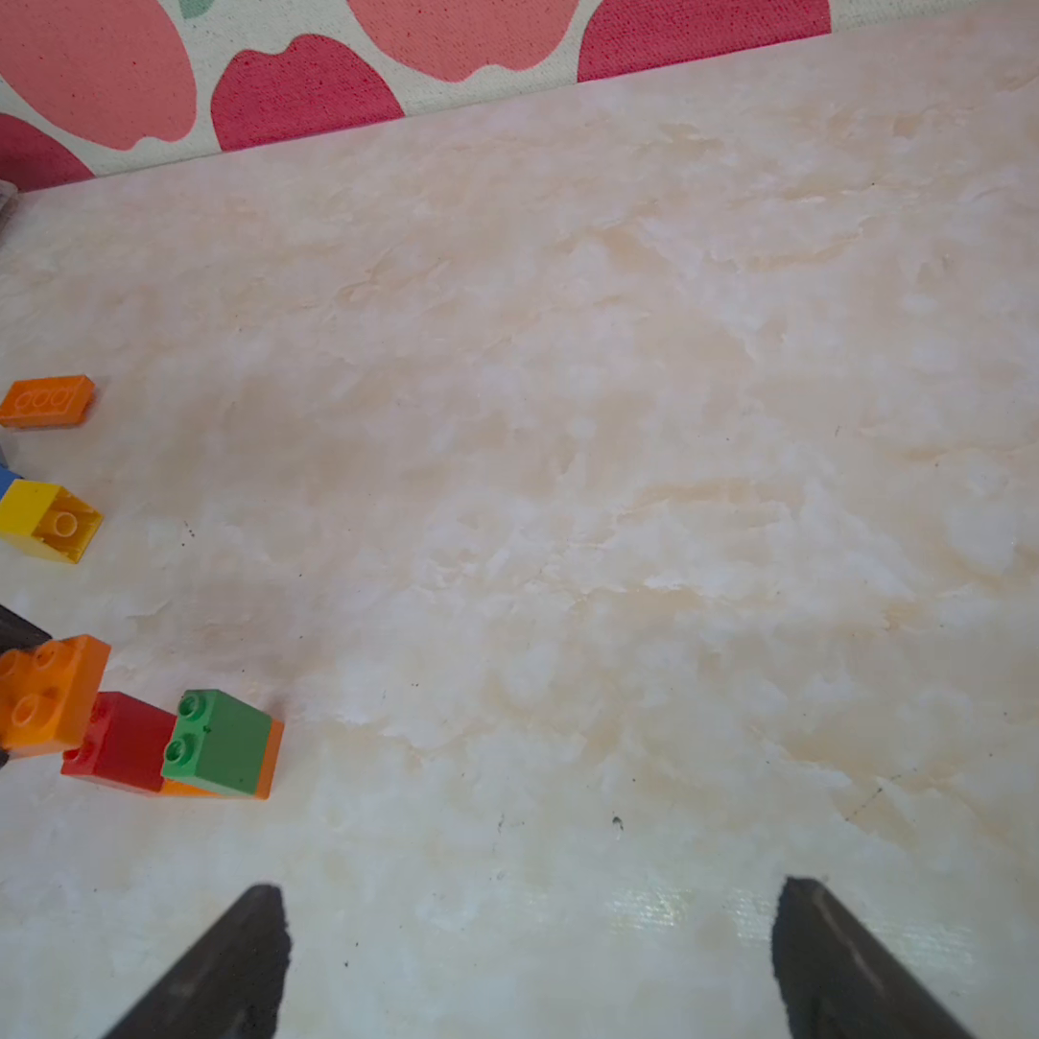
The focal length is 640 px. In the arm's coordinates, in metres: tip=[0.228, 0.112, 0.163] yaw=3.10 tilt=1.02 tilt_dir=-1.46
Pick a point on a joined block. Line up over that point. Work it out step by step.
Joined block: at (178, 743)
Spot straight below the gripper: (631, 948)
Error right in the picture ~ -0.165 m
Error up in the picture ~ 0.062 m
Picture right, in the arm's axes = (cos(yaw), sin(yaw)) = (cos(3.10), sin(3.10)) = (-0.999, 0.042)
Picture up, in the arm's axes = (-sin(yaw), cos(yaw)) = (-0.042, -0.999)
Move = error right * picture right + error up * picture up = -0.165 * (-0.999, 0.042) + 0.062 * (-0.042, -0.999) = (0.162, -0.069) m
New position = tip + move = (0.228, 0.112) + (0.162, -0.069) = (0.390, 0.043) m
Length of the move = sqrt(0.162**2 + (-0.069)**2) = 0.176 m
Lined up before the move (within 0.02 m)? 0.176 >= 0.02, so no
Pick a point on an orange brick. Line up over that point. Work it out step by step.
Orange brick: at (18, 693)
Spot straight below the gripper: (631, 948)
Error right in the picture ~ -0.156 m
Error up in the picture ~ 0.056 m
Picture right, in the arm's axes = (cos(yaw), sin(yaw)) = (cos(3.10), sin(3.10)) = (-0.999, 0.042)
Picture up, in the arm's axes = (-sin(yaw), cos(yaw)) = (-0.042, -0.999)
Move = error right * picture right + error up * picture up = -0.156 * (-0.999, 0.042) + 0.056 * (-0.042, -0.999) = (0.153, -0.062) m
New position = tip + move = (0.228, 0.112) + (0.153, -0.062) = (0.381, 0.050) m
Length of the move = sqrt(0.153**2 + (-0.062)**2) = 0.165 m
Lined up before the move (within 0.02 m)? 0.165 >= 0.02, so no
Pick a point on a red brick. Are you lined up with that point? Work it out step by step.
Red brick: at (117, 743)
Spot straight below the gripper: (631, 948)
Error right in the picture ~ -0.187 m
Error up in the picture ~ 0.061 m
Picture right, in the arm's axes = (cos(yaw), sin(yaw)) = (cos(3.10), sin(3.10)) = (-0.999, 0.042)
Picture up, in the arm's axes = (-sin(yaw), cos(yaw)) = (-0.042, -0.999)
Move = error right * picture right + error up * picture up = -0.187 * (-0.999, 0.042) + 0.061 * (-0.042, -0.999) = (0.184, -0.069) m
New position = tip + move = (0.228, 0.112) + (0.184, -0.069) = (0.412, 0.043) m
Length of the move = sqrt(0.184**2 + (-0.069)**2) = 0.197 m
Lined up (within 0.02 m)? 0.197 >= 0.02, so no
